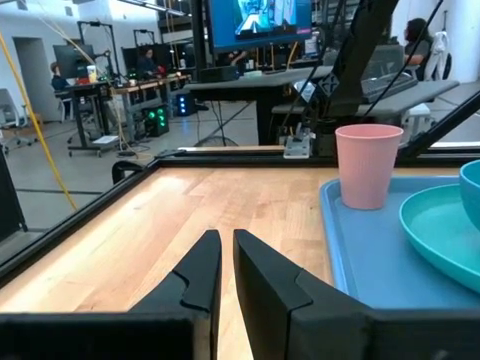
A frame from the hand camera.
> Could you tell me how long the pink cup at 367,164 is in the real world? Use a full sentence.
The object referred to as the pink cup at 367,164 is roughly 12.4 cm long.
